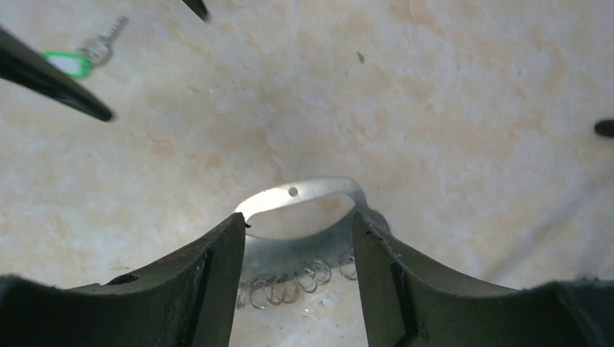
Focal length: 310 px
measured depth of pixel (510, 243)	292 millimeters.
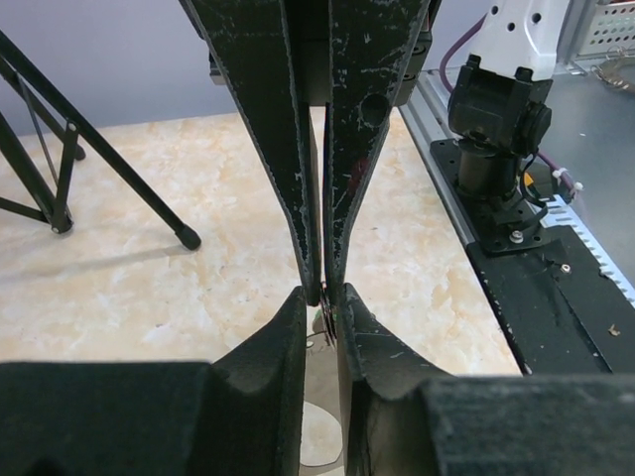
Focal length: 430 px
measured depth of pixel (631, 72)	660 millimeters.
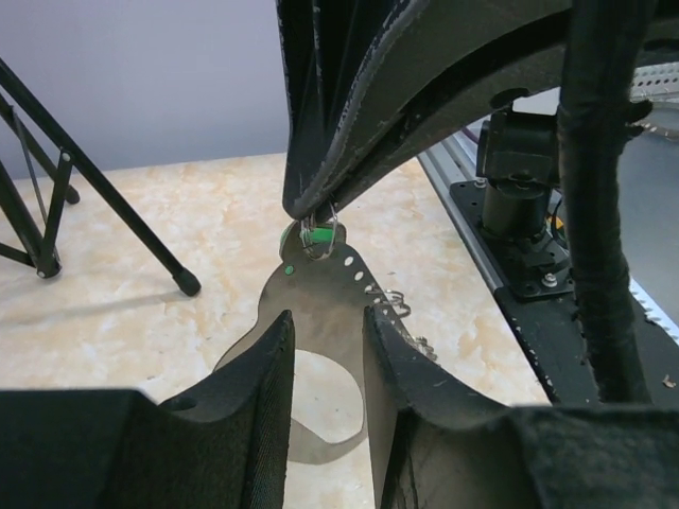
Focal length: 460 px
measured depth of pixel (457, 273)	452 millimeters.
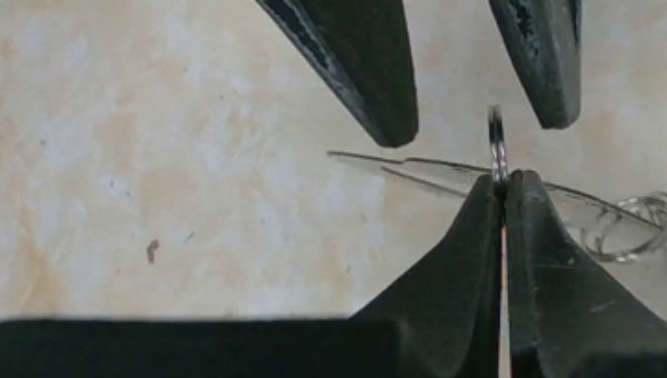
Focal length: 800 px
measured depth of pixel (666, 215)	288 millimeters.
